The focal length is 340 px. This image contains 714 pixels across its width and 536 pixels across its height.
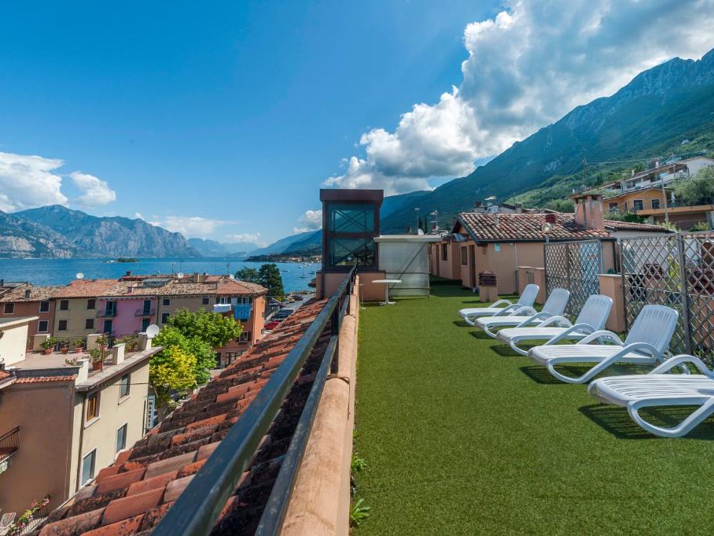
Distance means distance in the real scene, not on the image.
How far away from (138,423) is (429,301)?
17168 millimetres

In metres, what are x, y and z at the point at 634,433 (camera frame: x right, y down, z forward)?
(2.38, 1.41, 2.83)

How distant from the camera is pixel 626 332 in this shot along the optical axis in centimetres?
656

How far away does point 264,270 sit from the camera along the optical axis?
7730 centimetres

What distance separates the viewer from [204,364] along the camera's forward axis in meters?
24.2

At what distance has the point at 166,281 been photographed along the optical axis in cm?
4057

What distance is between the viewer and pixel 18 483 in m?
12.9

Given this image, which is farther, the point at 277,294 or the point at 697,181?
the point at 277,294

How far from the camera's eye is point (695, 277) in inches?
207

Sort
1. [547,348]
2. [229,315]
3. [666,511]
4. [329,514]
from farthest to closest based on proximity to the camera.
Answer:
1. [229,315]
2. [547,348]
3. [666,511]
4. [329,514]

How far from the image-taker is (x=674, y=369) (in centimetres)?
445

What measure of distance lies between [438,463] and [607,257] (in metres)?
12.9

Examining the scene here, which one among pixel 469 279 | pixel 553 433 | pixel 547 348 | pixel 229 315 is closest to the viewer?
pixel 553 433

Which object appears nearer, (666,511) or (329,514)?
(329,514)

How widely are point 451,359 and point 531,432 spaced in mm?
2130

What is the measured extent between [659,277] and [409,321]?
4851mm

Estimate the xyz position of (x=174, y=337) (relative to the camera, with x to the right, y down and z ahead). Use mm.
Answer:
(-12035, 4582, 22436)

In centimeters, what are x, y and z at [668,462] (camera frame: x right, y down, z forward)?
(228, 142, 242)

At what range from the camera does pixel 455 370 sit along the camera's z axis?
14.9 feet

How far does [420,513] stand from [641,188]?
197 ft

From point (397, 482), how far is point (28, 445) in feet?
56.2

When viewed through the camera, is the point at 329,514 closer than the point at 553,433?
Yes

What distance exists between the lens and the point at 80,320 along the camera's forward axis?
34.8 meters
